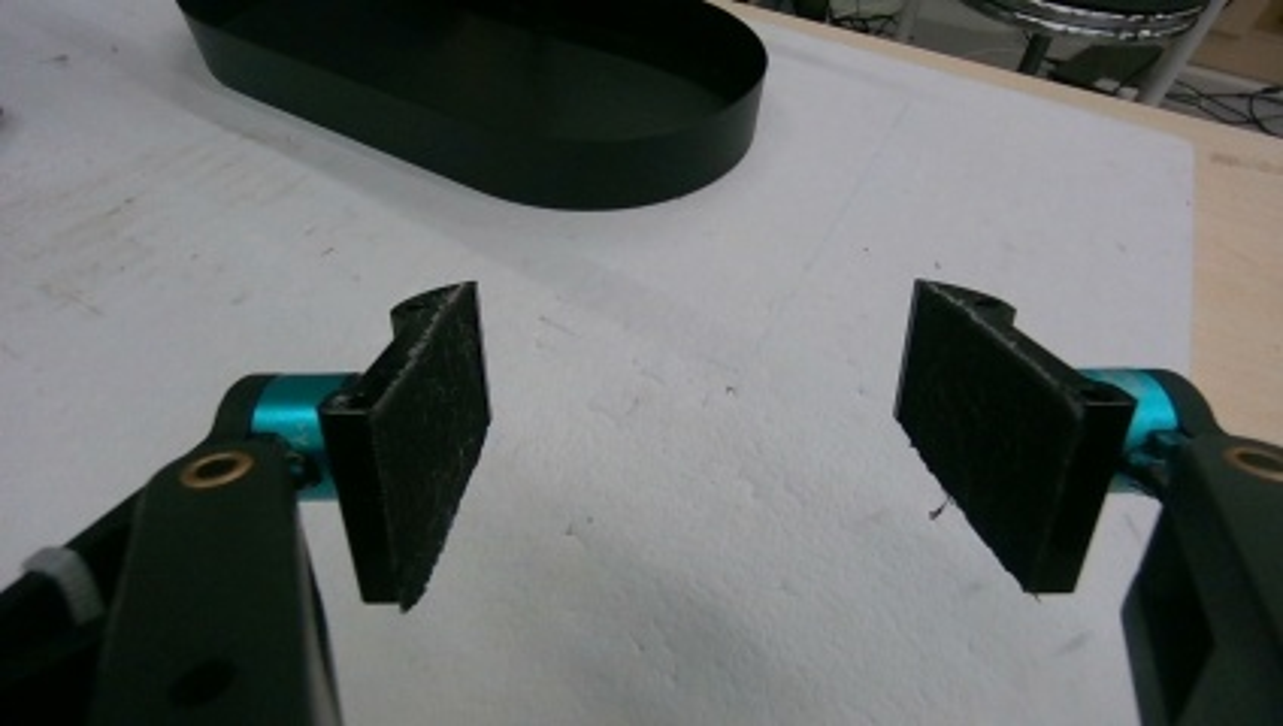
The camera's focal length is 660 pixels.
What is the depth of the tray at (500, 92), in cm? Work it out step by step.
Actual size ≈ 21.6 cm
Edges: (267, 105), (757, 105)
Size in pixels = 757 − 267 = 490 px
Distance = focal length × actual size / size in pixels = 660 × 21.6 / 490 = 29.1 cm
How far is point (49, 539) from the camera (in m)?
0.156
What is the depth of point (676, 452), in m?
0.179
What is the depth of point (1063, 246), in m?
0.248
